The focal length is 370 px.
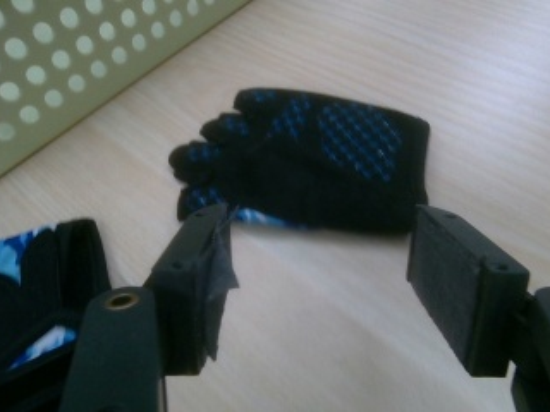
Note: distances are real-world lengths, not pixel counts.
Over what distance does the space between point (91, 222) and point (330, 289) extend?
115 mm

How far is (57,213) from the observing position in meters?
0.193

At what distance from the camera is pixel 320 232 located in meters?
0.172

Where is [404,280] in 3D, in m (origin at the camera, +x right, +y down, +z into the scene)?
(0.055, 0.032, 0.156)

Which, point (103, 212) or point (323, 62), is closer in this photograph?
point (103, 212)

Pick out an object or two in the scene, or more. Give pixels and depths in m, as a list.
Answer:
- black glove [318,158]: 0.176 m
- blue glove [16,284]: 0.162 m
- basket [52,69]: 0.196 m

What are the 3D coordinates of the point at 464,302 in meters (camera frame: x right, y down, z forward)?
(0.039, 0.020, 0.075)

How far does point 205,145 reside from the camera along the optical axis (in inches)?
7.41

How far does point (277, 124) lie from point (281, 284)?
0.080m

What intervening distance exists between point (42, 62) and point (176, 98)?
0.070 meters

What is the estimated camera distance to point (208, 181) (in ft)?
0.583

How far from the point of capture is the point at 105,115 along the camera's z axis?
0.751ft

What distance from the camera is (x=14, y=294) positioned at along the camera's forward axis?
0.159 meters

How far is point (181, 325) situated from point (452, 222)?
0.211 feet

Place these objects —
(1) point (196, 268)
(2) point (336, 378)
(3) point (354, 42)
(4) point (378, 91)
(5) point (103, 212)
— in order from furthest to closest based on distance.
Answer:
(3) point (354, 42), (4) point (378, 91), (5) point (103, 212), (2) point (336, 378), (1) point (196, 268)

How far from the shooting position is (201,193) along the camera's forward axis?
0.176 m

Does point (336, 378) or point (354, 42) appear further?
point (354, 42)

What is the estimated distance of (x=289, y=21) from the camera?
26.4 centimetres
